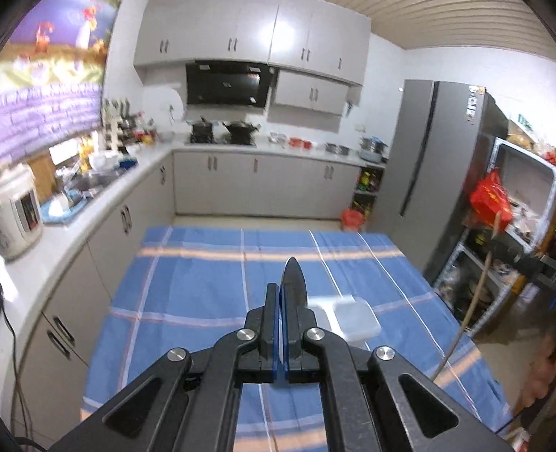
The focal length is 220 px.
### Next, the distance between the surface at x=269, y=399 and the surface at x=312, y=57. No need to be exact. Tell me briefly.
About 251 cm.

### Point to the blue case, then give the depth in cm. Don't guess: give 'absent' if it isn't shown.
absent

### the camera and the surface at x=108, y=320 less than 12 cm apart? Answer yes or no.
no

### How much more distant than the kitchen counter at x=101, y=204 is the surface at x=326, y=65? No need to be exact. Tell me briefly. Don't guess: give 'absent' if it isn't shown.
Depth difference is 109 cm.

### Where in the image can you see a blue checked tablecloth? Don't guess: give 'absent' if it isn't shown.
x=195, y=280

